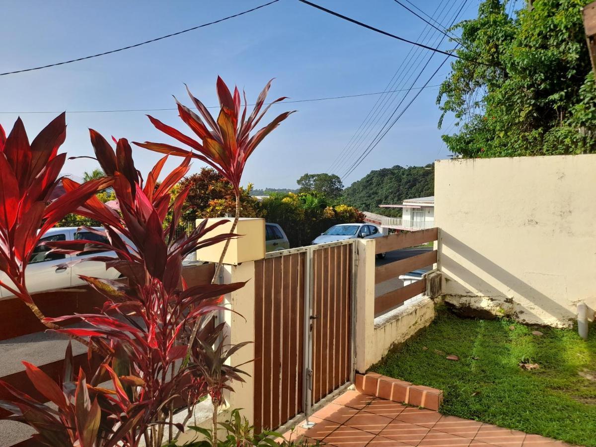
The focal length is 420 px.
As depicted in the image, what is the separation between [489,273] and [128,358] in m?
5.44

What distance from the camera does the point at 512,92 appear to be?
34.2ft

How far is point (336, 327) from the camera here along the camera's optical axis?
3.83 metres

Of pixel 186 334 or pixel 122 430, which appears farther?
pixel 186 334

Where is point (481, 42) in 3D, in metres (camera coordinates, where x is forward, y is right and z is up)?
(13.52, 5.93, 5.87)

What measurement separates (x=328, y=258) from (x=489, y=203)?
10.7ft

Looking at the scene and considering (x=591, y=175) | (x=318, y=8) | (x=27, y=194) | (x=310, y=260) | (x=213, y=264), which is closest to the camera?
(x=27, y=194)

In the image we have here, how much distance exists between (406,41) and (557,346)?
683 centimetres

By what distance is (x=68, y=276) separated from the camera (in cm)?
766

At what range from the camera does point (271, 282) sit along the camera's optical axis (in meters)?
2.96

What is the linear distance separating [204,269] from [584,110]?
9.03m

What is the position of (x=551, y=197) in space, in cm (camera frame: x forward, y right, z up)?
(546, 331, 33)

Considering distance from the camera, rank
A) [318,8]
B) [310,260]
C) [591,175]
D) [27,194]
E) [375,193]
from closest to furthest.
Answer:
[27,194] → [310,260] → [591,175] → [318,8] → [375,193]

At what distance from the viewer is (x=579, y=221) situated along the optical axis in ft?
17.5

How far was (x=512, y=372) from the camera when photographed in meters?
4.20

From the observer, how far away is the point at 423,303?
18.1 ft

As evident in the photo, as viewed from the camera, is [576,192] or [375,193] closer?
[576,192]

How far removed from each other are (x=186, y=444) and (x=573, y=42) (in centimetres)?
1027

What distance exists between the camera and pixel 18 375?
1627 millimetres

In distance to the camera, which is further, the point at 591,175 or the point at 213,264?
the point at 591,175

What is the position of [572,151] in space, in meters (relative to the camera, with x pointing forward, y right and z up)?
(8.81, 5.81, 1.53)

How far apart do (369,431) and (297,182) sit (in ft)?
238

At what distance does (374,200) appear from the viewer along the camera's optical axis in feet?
199
